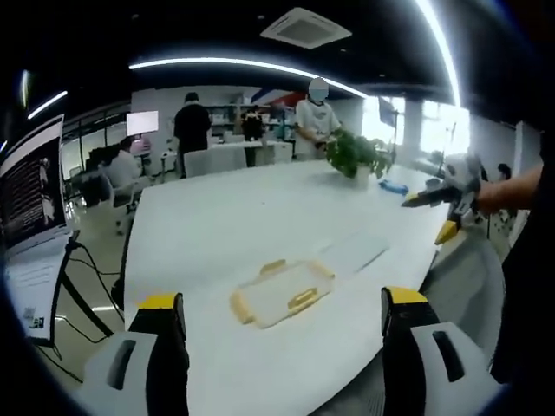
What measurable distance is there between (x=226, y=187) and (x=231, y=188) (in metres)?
0.04

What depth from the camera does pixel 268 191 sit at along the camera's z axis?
81.7 cm

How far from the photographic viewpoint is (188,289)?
12.01 inches

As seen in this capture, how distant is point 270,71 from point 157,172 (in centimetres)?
395.4

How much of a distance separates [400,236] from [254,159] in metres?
3.67

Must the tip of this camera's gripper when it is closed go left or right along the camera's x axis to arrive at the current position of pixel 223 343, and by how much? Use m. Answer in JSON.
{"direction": "left", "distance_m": 0.089}

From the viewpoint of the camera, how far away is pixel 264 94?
4.97 metres

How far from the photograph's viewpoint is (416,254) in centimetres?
40.4

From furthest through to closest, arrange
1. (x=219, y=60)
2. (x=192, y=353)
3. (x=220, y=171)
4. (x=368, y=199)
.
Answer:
1. (x=219, y=60)
2. (x=220, y=171)
3. (x=368, y=199)
4. (x=192, y=353)

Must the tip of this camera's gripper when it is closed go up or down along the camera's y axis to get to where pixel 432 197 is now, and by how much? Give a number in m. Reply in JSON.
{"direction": "up", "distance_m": 0.073}

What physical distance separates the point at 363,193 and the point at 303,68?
4373mm

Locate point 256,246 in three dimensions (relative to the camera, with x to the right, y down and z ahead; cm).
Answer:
(-6.6, 9.6, 45.1)

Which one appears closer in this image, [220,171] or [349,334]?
[349,334]

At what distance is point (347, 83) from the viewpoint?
4.26m

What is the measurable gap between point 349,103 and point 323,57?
2198 millimetres

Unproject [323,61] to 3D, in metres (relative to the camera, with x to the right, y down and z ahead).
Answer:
(0.982, -3.479, 3.272)

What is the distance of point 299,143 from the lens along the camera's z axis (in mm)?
1717

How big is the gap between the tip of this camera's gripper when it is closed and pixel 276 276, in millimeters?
253

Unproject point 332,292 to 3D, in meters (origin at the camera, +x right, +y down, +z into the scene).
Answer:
(0.097, 0.163, 0.320)

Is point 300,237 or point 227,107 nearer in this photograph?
point 300,237

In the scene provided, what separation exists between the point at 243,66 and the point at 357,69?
9.607 feet

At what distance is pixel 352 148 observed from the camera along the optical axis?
860 millimetres

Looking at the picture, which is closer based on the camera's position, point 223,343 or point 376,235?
point 223,343

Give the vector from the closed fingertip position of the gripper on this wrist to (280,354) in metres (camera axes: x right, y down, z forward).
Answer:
(-0.001, 0.165, 0.081)

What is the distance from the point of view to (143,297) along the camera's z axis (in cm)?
25.9

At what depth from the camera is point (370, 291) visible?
0.31 m

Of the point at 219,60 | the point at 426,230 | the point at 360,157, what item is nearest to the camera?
the point at 426,230
